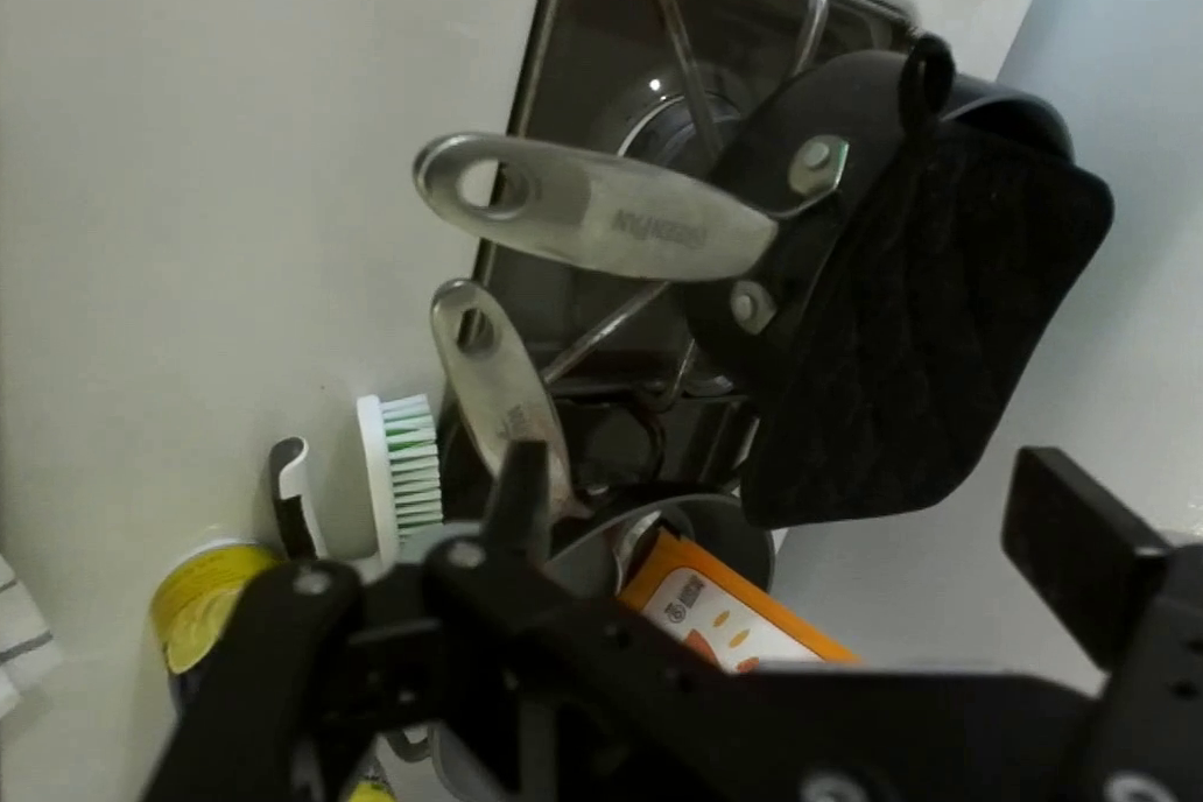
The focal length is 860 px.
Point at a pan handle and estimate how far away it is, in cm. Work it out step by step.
Position in the image: (499, 372)
Opposite edges: (462, 417), (542, 382)
Size in the image = √((542 - 462)² + (417 - 382)²) = 87 px
True size ≈ 2.7 cm
Depth = focal length · true size / size in the image = 860 · 2.7 / 87 = 26.7 cm
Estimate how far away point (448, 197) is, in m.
0.18
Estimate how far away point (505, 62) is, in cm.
32.4
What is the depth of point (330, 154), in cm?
30.5
